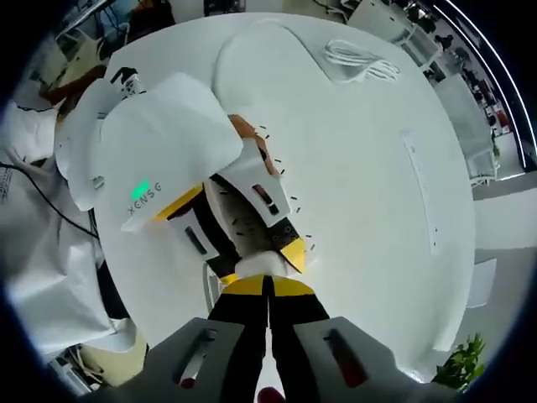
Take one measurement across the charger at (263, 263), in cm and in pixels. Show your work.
Real span ≈ 4.4 cm
Endpoints: (235, 265), (287, 263)
Span in pixels = √((287 - 235)² + (265 - 263)²) = 52 px
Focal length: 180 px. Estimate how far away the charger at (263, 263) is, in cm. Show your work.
Distance = focal length × real span / span in pixels = 180 × 4.4 / 52 = 15.2 cm
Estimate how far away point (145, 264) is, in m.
0.174
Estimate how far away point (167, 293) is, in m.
0.175
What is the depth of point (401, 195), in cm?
26.0
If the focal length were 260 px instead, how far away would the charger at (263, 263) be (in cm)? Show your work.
Distance = focal length × real span / span in pixels = 260 × 4.4 / 52 = 22.0 cm
